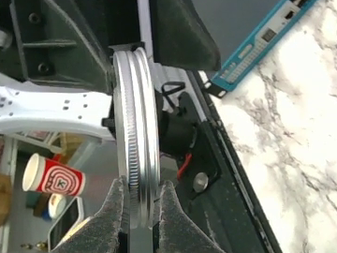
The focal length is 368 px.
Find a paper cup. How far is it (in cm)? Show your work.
Location: (57, 181)
Edge pixels: (24, 171), (85, 179)
Apparent size = √((85 − 24)² + (179 − 171)²) = 62 px
Actual size ≈ 14.5 cm
Distance = focal length × actual size ÷ apparent size = 368 × 14.5 ÷ 62 = 86.1 cm
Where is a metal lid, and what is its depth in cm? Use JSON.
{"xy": [137, 124], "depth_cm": 13.7}
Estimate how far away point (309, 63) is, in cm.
45.0
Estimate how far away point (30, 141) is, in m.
2.693
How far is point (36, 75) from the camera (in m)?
0.231
